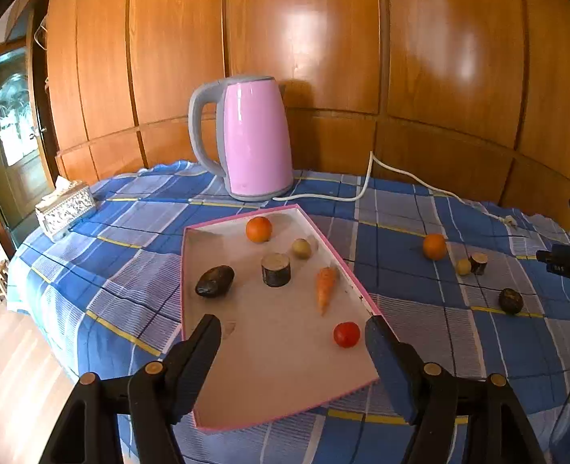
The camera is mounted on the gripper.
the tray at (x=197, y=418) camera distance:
151 mm
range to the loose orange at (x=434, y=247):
318 mm
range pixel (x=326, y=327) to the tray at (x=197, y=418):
156 mm
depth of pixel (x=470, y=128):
434 mm
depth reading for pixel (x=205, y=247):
364 mm
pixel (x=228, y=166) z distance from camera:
459 mm
